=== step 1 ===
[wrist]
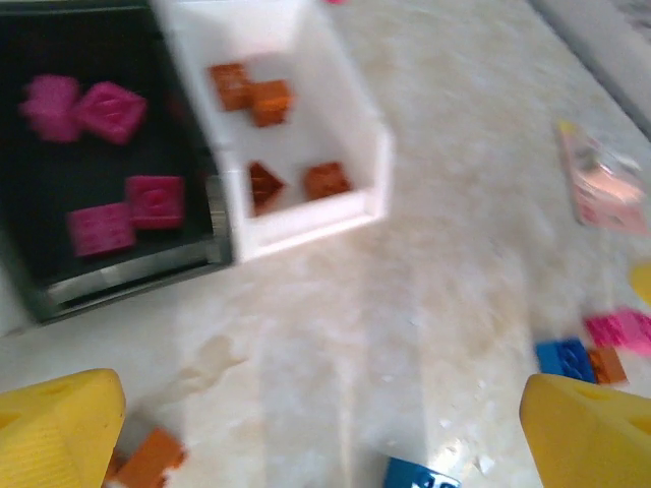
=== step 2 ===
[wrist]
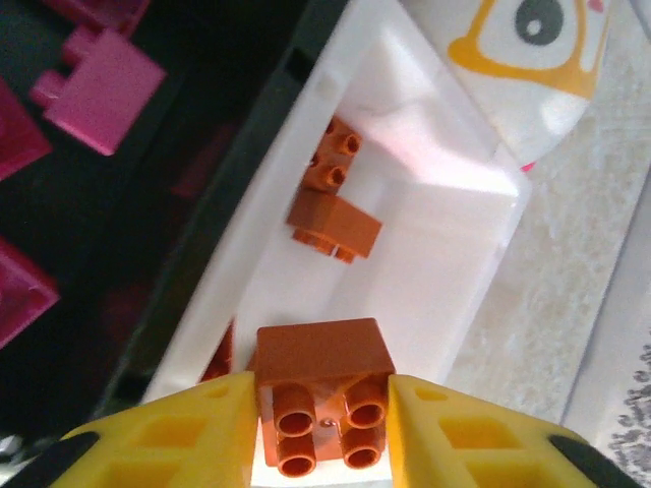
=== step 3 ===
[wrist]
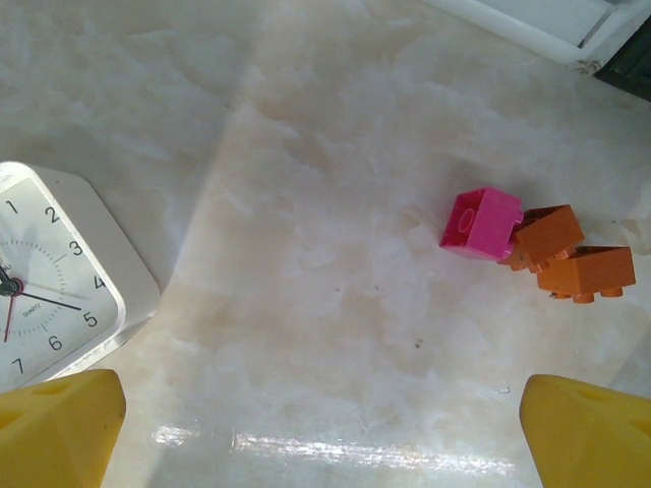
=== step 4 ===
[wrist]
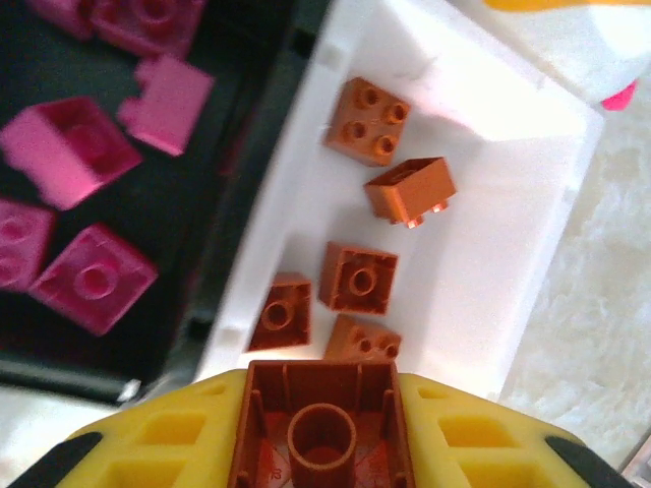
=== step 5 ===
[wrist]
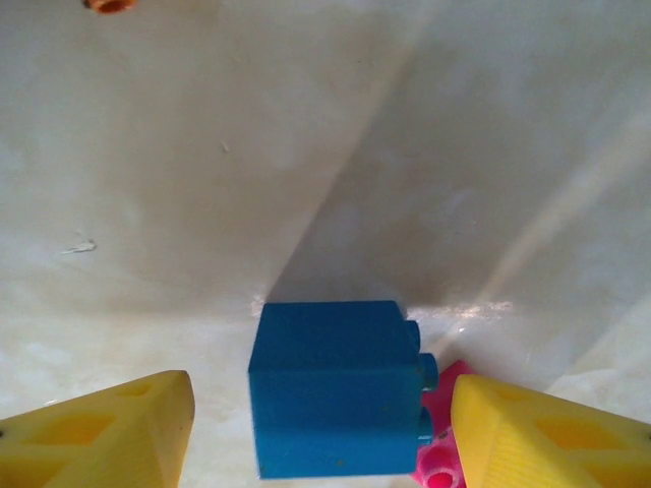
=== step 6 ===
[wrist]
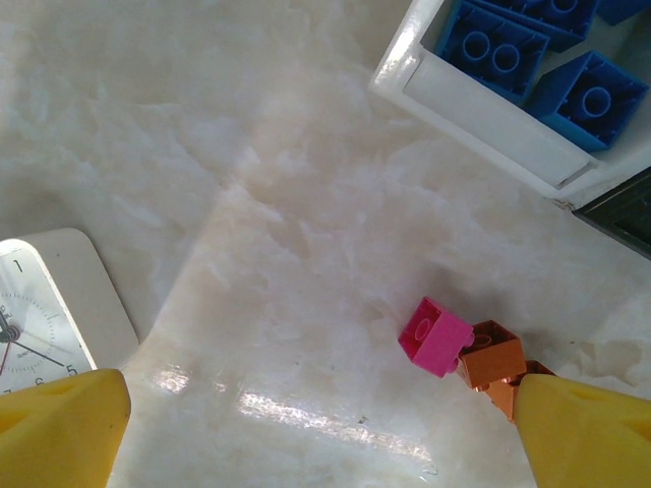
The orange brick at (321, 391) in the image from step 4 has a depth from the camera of 92 mm.
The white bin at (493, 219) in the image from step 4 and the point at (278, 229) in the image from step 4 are 113 mm apart.
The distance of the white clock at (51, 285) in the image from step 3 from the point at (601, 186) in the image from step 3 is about 289 mm.
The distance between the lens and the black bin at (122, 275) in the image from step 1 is 234 mm.
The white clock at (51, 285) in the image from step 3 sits 171 mm from the camera.
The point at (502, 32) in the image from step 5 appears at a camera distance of 94 mm.
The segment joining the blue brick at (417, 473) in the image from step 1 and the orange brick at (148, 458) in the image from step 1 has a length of 157 mm.
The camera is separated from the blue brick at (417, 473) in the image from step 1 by 243 mm.
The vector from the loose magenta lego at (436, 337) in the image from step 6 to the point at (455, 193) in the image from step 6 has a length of 81 mm.
